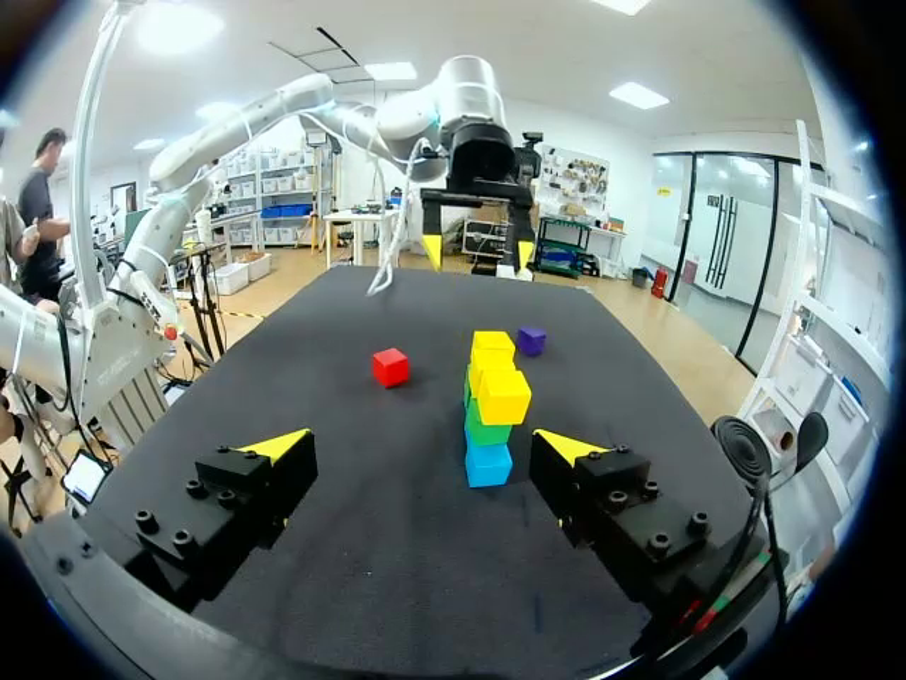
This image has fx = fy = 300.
From where the picture was taken, the small purple cube at (530, 340) is about 16 inches away.
Comparing the red cube at (388, 364) with the yellow cube at (504, 393), the nearer to the camera is the yellow cube.
Taking depth into account, the red cube at (388, 364) and the yellow cube at (504, 393) are 6 inches apart.
